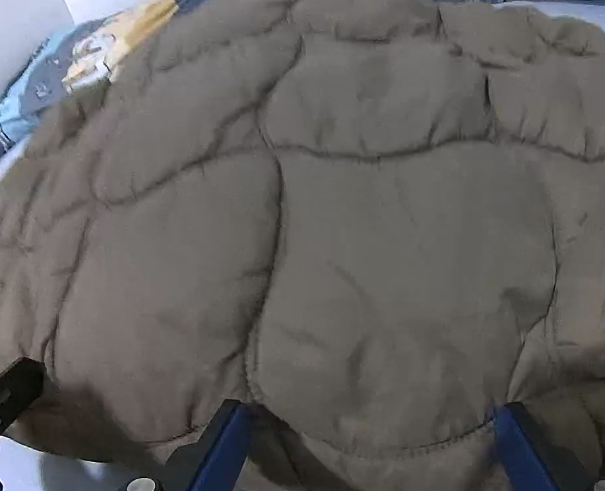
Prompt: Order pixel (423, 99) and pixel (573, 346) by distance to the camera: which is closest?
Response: pixel (573, 346)

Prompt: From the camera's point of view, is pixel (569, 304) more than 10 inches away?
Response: no

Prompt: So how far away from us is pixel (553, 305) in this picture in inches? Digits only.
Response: 4.1

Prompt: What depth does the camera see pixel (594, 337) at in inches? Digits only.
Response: 3.8

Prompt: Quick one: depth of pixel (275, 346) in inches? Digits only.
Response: 4.4

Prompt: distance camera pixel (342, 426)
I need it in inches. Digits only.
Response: 4.1

